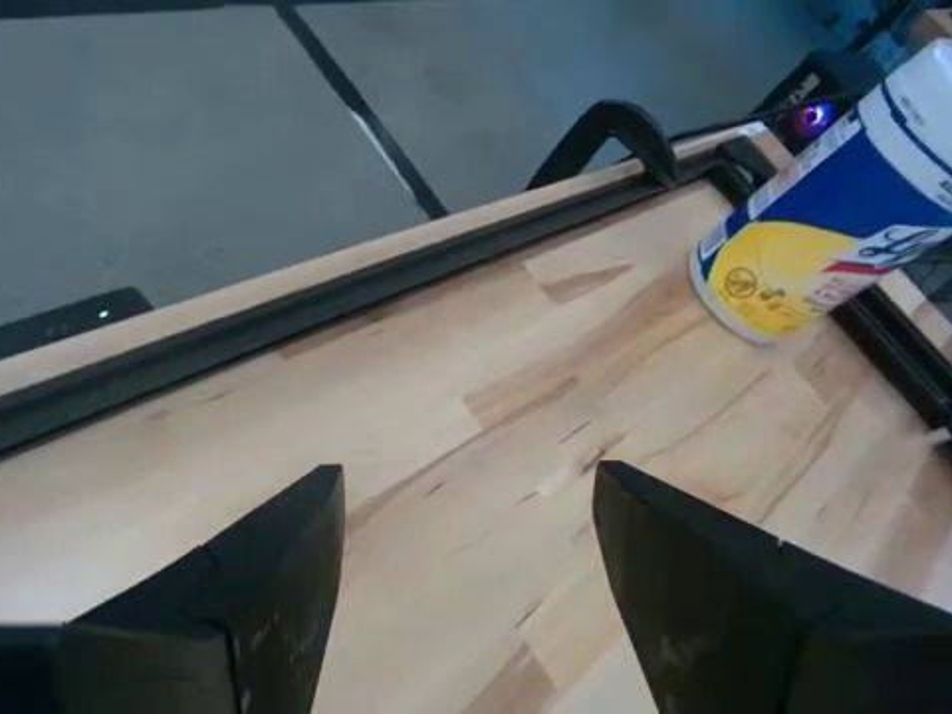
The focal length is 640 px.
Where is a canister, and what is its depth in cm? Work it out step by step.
Location: (861, 189)
Edges: (826, 132), (911, 259)
Apparent span = sqrt((911 - 826)**2 + (259 - 132)**2) = 153 px
Physical span ~ 10.3 cm
Depth = focal length * physical span / apparent span = 640 * 10.3 / 153 = 43.1 cm
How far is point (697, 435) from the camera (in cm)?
44.5
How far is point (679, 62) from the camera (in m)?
2.833
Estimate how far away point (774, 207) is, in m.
0.463
